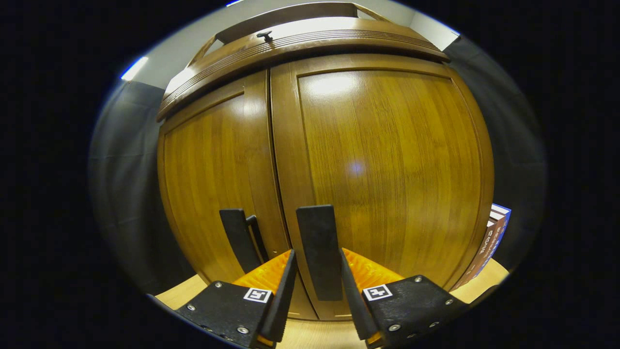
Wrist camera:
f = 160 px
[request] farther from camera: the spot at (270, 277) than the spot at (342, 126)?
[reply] No.
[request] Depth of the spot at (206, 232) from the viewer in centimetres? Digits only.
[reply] 13.6
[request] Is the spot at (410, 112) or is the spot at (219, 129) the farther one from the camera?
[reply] spot at (219, 129)
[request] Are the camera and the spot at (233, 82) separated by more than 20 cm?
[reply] No.
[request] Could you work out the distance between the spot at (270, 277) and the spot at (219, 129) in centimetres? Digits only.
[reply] 14.4
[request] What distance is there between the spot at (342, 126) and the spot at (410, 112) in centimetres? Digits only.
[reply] 6.0
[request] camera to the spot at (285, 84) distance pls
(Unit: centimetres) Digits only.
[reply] 10.3
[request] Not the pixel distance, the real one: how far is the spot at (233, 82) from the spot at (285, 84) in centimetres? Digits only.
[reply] 5.7
